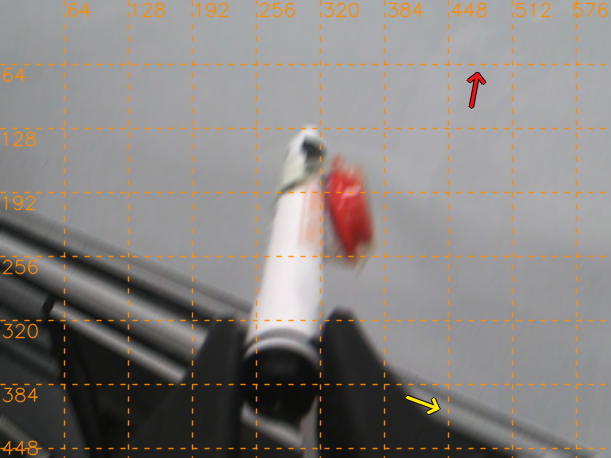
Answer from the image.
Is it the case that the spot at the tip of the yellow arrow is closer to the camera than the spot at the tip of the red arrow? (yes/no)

no

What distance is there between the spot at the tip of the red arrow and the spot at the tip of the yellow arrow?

roughly 7.1 in

